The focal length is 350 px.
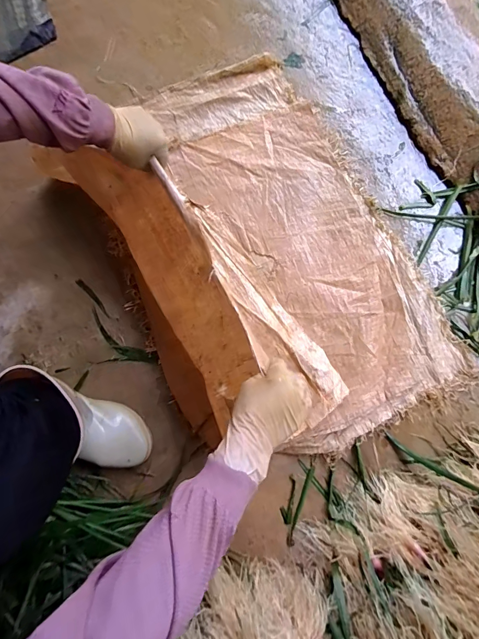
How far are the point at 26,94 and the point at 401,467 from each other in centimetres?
78.0

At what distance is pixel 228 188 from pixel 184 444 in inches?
20.13

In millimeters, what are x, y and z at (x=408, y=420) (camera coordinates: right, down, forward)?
(307, 175, 657)

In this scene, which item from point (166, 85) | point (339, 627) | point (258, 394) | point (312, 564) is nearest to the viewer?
point (258, 394)

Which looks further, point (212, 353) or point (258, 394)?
point (212, 353)

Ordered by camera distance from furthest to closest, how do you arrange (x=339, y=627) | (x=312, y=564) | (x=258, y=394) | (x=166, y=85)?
(x=166, y=85)
(x=312, y=564)
(x=339, y=627)
(x=258, y=394)

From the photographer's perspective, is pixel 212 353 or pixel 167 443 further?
pixel 167 443

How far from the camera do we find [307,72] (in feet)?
2.410

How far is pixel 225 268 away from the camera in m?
0.699

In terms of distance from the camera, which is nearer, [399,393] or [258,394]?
[258,394]

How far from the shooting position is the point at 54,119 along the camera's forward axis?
0.366 m

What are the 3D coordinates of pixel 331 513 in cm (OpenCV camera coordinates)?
(16.2, 32.7, 65.6)

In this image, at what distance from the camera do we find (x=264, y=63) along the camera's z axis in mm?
721

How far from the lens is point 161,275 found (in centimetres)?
59.9

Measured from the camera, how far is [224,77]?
729mm

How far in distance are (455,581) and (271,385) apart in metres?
0.372

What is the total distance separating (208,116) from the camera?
0.726 m

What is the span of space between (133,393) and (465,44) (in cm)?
101.1

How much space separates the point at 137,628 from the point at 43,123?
0.462 metres

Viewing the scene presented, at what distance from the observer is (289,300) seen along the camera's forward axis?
691mm

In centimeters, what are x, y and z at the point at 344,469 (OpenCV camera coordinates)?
(19.1, 26.1, 67.0)

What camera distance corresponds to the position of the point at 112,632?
29.7cm

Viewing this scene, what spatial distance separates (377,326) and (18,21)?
106.8 cm
